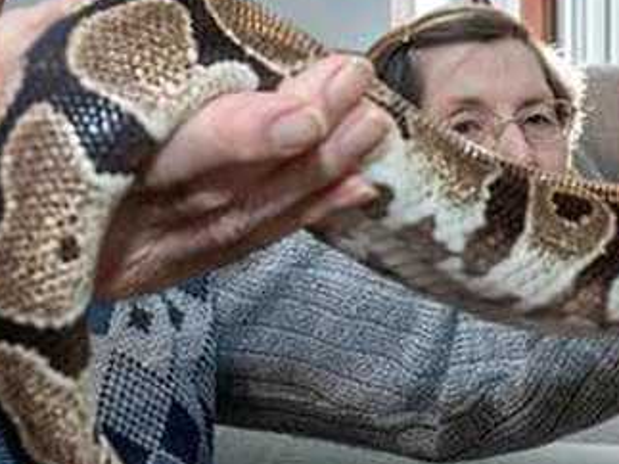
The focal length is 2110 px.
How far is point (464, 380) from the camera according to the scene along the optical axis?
1.64 metres

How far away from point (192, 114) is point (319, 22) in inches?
100

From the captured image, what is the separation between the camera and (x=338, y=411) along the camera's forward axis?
5.62 feet

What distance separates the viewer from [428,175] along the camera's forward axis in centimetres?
117

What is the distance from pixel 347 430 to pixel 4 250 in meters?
0.81

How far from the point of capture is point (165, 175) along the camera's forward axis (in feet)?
3.33

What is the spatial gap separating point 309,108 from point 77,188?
12 centimetres

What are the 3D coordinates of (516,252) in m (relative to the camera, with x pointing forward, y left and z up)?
(1.24, -0.12, -0.01)

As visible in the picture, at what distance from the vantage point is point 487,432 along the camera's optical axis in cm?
165

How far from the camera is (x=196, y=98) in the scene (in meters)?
1.03

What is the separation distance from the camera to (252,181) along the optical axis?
3.44 feet

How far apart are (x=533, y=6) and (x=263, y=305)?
294 centimetres

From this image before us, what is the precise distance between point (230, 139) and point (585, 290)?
1.24ft

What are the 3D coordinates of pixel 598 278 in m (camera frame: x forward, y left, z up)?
(1.31, -0.18, -0.03)

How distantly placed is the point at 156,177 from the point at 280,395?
75 centimetres

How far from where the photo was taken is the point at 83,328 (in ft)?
3.17

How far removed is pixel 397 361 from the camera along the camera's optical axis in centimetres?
167

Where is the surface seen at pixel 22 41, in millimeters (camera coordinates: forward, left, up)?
(1000, 135, 90)
